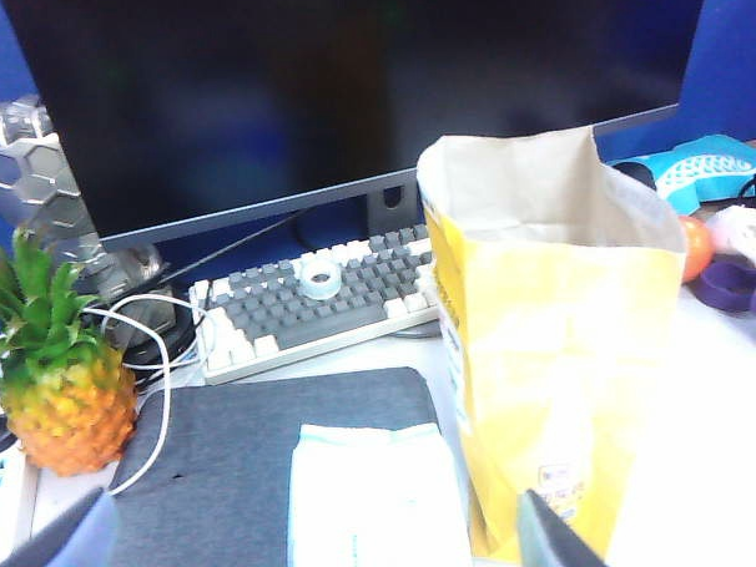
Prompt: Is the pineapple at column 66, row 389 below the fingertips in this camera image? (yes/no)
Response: No

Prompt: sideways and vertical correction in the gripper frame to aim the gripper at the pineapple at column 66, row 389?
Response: Left 23.1 cm; down 22.2 cm

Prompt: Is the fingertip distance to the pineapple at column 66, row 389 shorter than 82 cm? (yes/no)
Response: Yes

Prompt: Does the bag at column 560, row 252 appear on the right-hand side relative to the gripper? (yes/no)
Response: Yes

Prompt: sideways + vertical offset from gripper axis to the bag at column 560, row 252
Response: Right 9.8 cm; down 4.2 cm

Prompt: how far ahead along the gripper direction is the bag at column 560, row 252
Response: 17.2 cm

